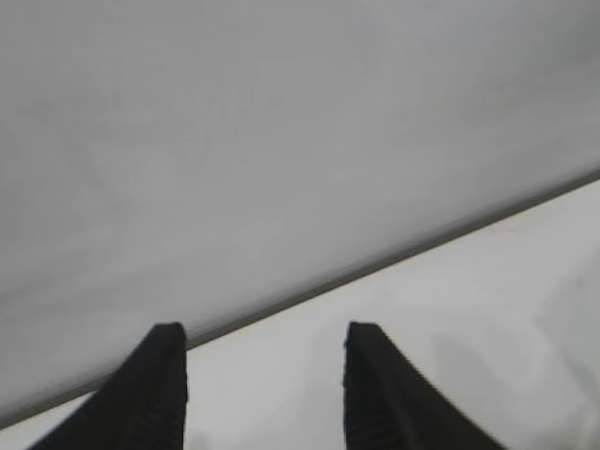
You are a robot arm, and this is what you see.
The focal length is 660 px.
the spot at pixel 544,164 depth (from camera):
41 cm
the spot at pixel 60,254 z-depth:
26 cm
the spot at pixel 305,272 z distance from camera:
37 cm
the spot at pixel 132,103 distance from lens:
22 cm
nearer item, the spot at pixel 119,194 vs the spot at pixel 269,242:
the spot at pixel 119,194
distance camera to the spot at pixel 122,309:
31 cm
